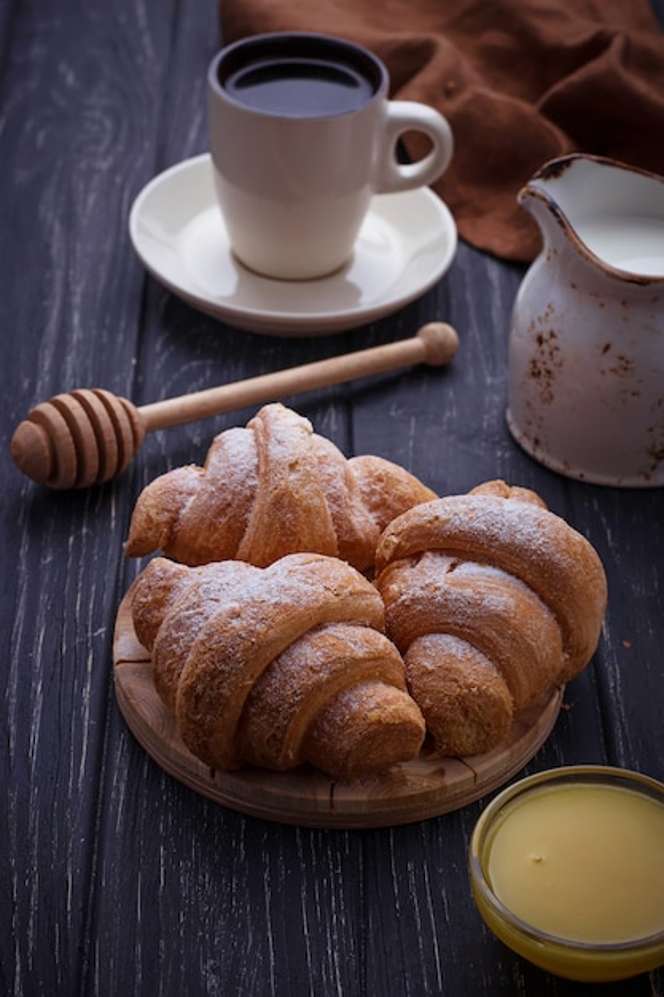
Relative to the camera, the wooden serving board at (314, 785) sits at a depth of 58.9 cm.
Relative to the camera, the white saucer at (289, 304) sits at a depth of 77.9 cm.
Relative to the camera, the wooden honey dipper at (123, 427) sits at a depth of 69.9 cm.
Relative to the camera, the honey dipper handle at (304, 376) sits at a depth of 73.6 cm.
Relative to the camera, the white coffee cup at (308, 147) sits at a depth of 74.4 cm.
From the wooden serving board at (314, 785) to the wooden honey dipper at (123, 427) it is 16.6 cm.
